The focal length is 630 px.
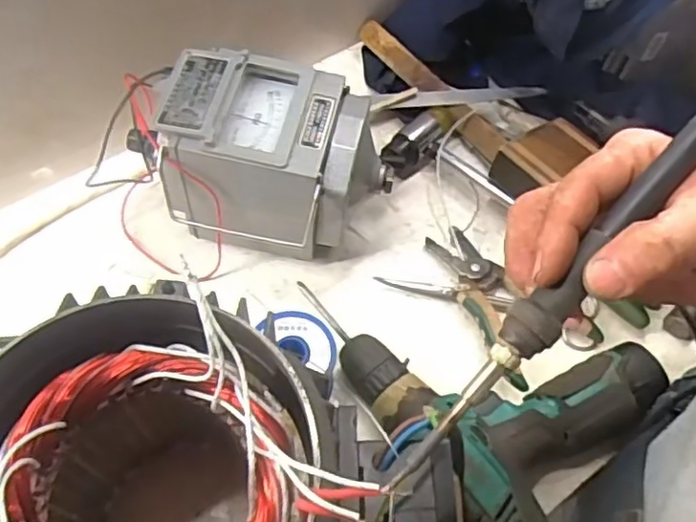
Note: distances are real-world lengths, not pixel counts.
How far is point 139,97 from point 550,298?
34.7 centimetres

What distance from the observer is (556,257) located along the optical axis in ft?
0.806

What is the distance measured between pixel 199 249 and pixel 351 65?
0.276 meters

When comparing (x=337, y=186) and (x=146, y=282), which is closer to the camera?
(x=337, y=186)

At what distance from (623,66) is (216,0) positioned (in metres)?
0.406

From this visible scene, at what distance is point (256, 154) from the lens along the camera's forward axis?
17.55 inches

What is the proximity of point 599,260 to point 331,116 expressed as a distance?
0.274 meters

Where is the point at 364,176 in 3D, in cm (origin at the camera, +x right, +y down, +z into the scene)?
(1.4, -6.9, 51.3)

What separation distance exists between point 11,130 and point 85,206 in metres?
0.083

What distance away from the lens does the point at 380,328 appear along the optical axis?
1.782 ft

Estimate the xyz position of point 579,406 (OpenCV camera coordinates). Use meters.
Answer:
(0.167, 0.105, 0.456)

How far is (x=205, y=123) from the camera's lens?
17.58 inches

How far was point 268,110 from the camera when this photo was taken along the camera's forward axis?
1.584 ft

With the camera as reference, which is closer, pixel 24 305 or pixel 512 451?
pixel 512 451

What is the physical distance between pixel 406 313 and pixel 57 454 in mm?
304

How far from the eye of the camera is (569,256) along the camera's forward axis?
0.246 metres

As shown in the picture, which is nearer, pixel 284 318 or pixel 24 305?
pixel 284 318

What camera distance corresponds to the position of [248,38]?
2.183 feet

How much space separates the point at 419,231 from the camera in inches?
22.88

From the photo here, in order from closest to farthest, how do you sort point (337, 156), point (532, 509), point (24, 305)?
1. point (532, 509)
2. point (337, 156)
3. point (24, 305)

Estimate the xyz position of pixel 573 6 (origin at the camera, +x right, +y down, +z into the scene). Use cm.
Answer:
(18.9, -21.4, 53.1)

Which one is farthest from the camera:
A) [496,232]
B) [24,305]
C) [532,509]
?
[496,232]

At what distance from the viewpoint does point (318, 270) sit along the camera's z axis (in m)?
0.554
